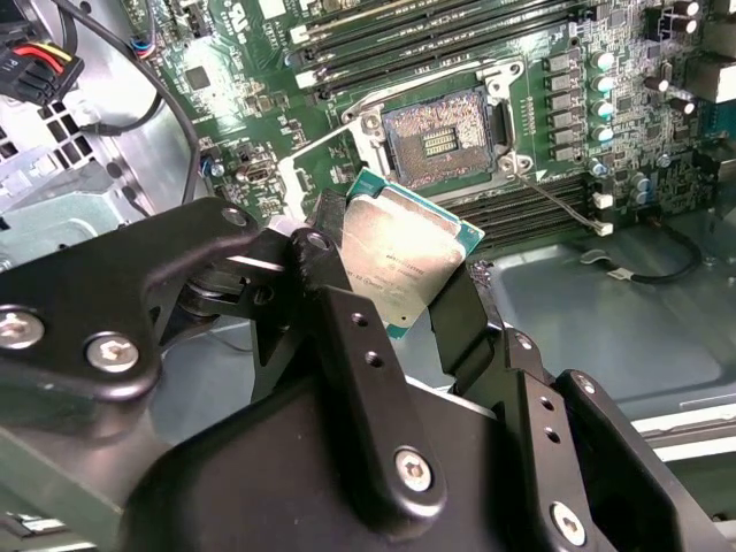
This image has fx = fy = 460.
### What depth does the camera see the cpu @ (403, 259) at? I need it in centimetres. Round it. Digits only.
15

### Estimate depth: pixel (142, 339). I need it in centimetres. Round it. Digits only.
7

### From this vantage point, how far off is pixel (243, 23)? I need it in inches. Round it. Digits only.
9

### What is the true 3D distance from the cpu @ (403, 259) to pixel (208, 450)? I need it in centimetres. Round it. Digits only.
10

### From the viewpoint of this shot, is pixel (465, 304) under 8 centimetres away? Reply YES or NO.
NO

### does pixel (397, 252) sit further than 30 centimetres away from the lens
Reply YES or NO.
NO

